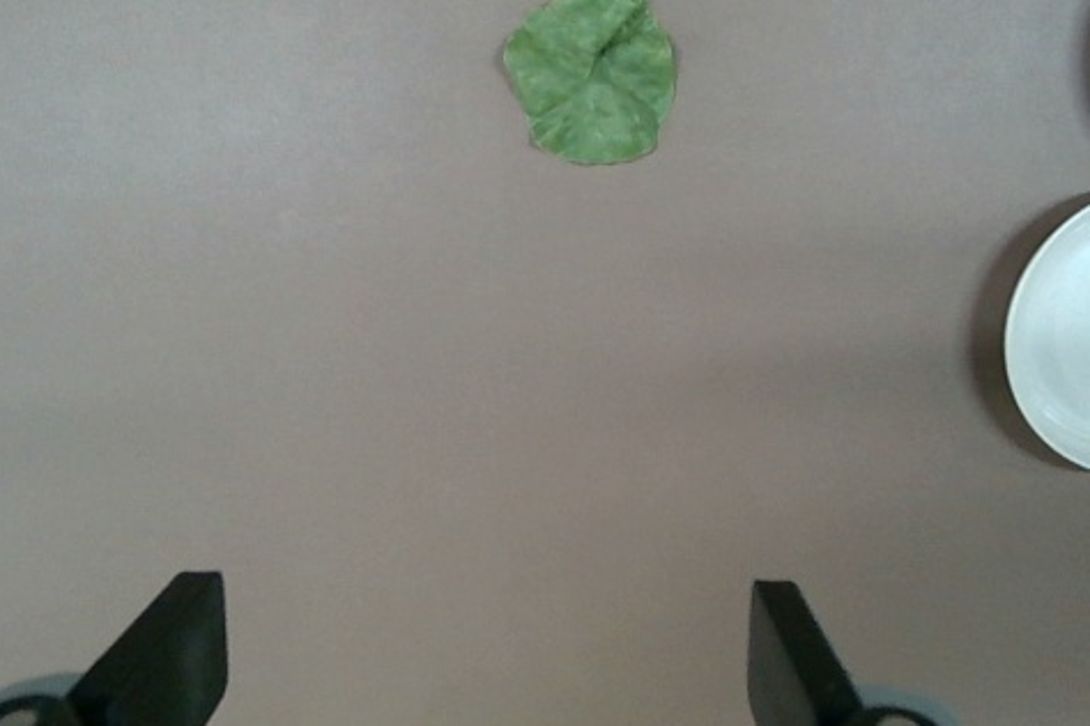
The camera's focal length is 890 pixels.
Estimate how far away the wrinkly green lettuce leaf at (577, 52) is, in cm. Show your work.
Actual size ≈ 9.9 cm
Opposite edges: (511, 77), (656, 23)
Size in pixels = sqrt((656 - 511)^2 + (77 - 23)^2) = 155 px
Distance = focal length * actual size / size in pixels = 890 * 9.9 / 155 = 56.8 cm
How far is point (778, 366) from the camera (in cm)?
61.3
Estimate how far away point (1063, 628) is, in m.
0.64
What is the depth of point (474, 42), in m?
0.58
